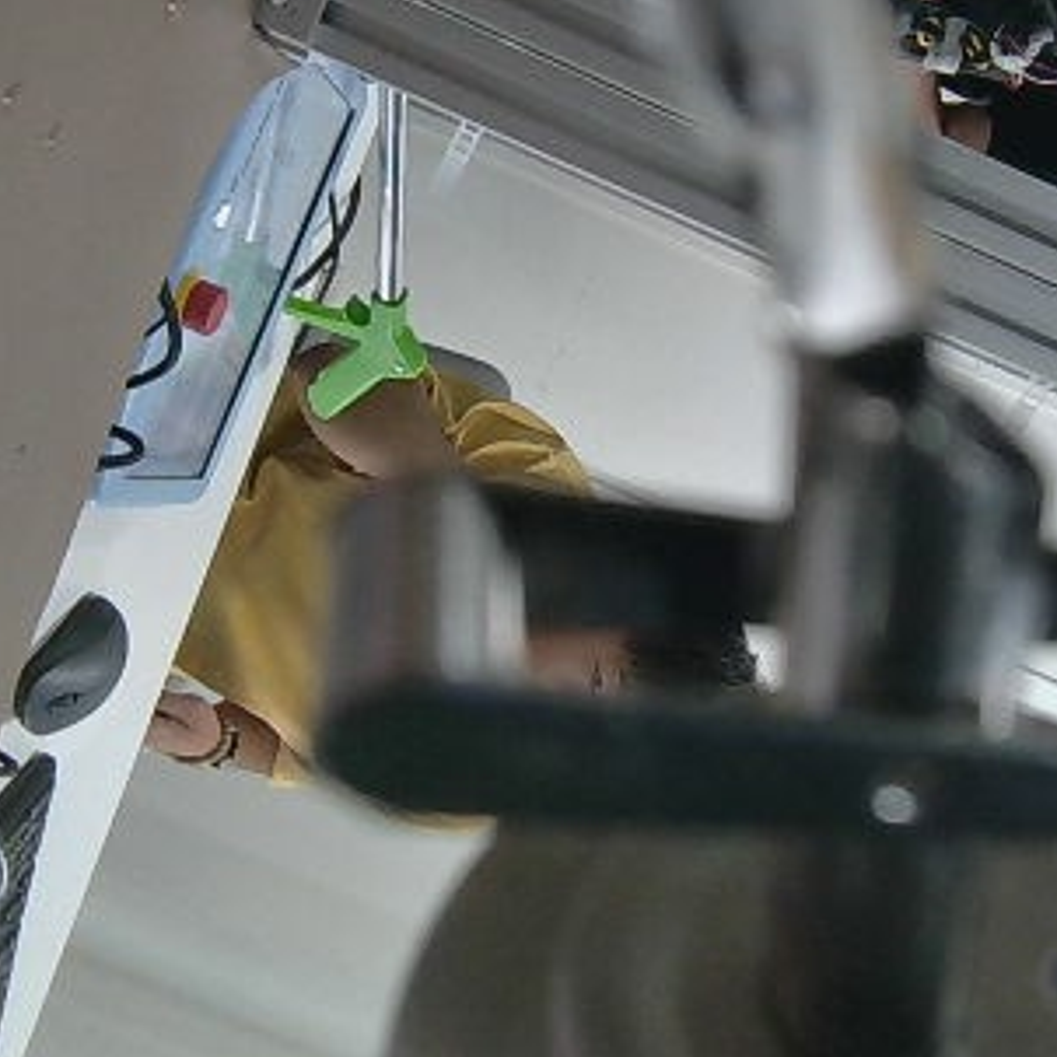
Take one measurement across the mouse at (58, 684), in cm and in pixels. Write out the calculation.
Real span ~ 9.6 cm
Edge pixels: (22, 726), (121, 613)
Span in pixels = sqrt((121 - 22)**2 + (726 - 613)**2) = 150 px
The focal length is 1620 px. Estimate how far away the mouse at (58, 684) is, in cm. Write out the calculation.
Distance from the camera = focal length * real span / span in pixels = 1620 * 9.6 / 150 = 103.7 cm
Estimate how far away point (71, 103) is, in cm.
46.4
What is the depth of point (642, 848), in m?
0.183
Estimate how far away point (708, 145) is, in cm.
55.7
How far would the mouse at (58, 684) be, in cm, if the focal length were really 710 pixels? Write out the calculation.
Distance from the camera = focal length * real span / span in pixels = 710 * 9.6 / 150 = 45.4 cm
